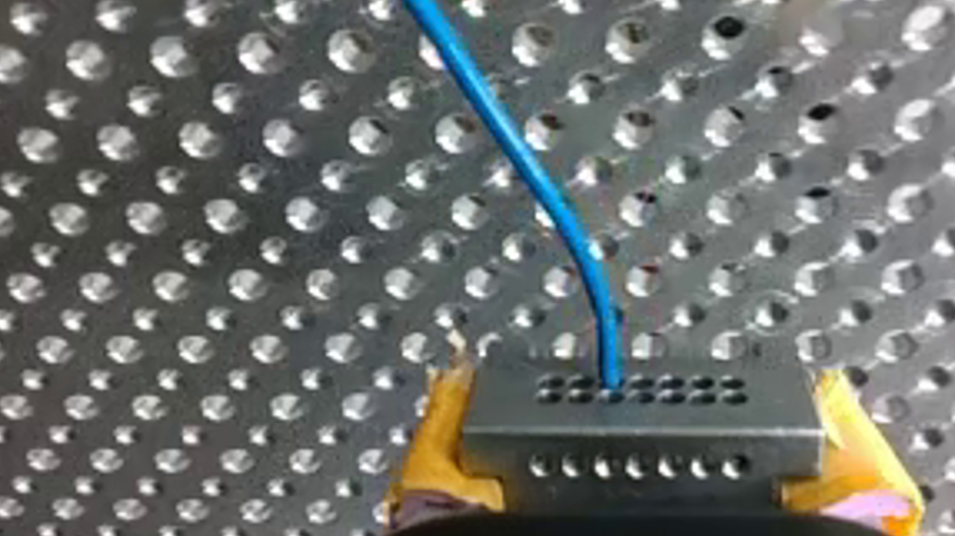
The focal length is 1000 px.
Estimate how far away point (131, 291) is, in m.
0.26
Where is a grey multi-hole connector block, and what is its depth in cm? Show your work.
Pixel: (687, 441)
Endpoints: (464, 432), (820, 432)
Span in pixels = 820 - 464 = 356 px
Physical span: about 4.0 cm
Distance from the camera = focal length * physical span / span in pixels = 1000 * 4.0 / 356 = 11.2 cm
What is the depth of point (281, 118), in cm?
22.6
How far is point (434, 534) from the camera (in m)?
0.08
